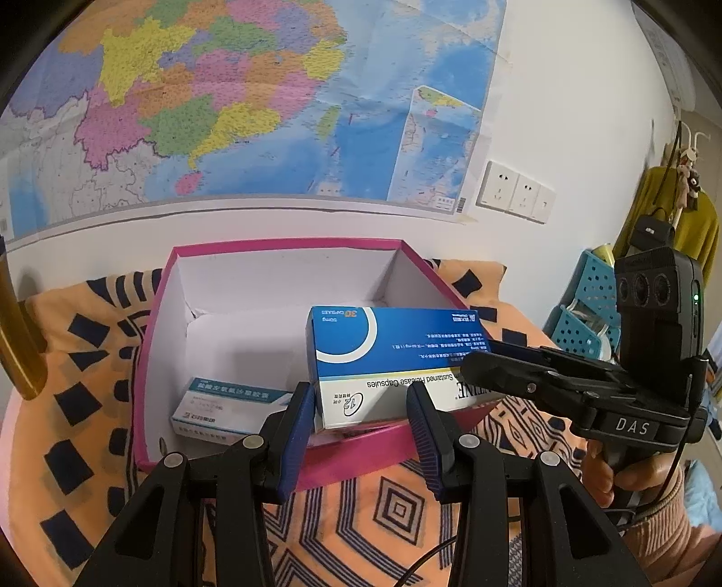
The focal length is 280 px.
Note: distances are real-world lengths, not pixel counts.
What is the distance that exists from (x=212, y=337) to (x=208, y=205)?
0.168 m

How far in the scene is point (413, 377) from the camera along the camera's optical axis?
0.132 metres

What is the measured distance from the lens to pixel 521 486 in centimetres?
6.1

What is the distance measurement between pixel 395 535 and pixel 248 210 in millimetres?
392

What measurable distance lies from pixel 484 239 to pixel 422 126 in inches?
10.38

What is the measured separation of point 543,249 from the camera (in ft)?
1.922

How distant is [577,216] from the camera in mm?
560

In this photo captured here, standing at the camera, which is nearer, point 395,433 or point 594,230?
point 395,433

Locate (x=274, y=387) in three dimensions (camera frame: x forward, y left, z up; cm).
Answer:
(27.6, 9.2, -7.3)

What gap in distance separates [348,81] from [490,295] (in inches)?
18.79

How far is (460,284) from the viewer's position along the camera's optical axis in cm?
49.2

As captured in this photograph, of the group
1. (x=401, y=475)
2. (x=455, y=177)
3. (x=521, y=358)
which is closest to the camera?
(x=521, y=358)

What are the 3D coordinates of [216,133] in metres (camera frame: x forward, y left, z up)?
(0.241, 0.171, 0.215)

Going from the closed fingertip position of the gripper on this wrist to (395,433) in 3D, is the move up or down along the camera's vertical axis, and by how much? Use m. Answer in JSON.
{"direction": "down", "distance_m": 0.039}

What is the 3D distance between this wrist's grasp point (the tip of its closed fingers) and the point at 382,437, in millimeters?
52

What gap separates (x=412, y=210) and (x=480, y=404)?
0.347m

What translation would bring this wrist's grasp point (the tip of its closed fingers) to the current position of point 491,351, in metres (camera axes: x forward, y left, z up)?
(0.041, -0.087, 0.012)

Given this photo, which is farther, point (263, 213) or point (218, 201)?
point (263, 213)

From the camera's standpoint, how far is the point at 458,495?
64 millimetres

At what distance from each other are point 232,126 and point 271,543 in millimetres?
420

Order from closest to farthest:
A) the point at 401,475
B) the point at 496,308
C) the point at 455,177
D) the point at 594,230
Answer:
the point at 401,475
the point at 455,177
the point at 496,308
the point at 594,230

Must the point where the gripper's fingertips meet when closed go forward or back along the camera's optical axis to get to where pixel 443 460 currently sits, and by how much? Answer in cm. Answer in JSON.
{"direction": "back", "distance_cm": 5.9}

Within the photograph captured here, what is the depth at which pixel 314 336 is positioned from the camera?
0.424ft

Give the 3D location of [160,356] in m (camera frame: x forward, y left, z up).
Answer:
(0.186, 0.168, -0.032)

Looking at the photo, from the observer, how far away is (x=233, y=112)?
232 millimetres

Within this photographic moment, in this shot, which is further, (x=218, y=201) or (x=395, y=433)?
(x=218, y=201)

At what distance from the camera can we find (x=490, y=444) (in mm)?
74
